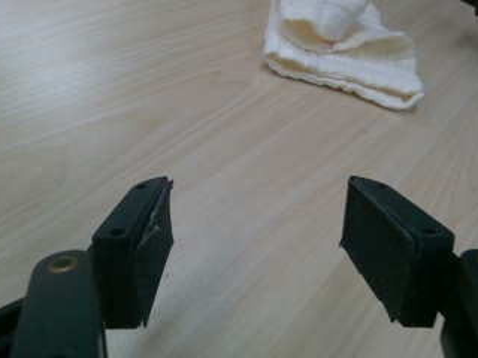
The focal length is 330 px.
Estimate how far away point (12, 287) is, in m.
0.134
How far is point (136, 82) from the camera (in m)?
0.224
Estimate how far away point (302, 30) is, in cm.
26.4
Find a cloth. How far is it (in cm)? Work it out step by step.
Position in the image: (330, 48)
Opposite edges: (269, 21), (415, 66)
Size in the image = √((415 - 269)² + (66 - 21)²) = 153 px
True size ≈ 13.5 cm
Distance from the camera = focal length × true size / size in the image = 330 × 13.5 / 153 = 29.1 cm
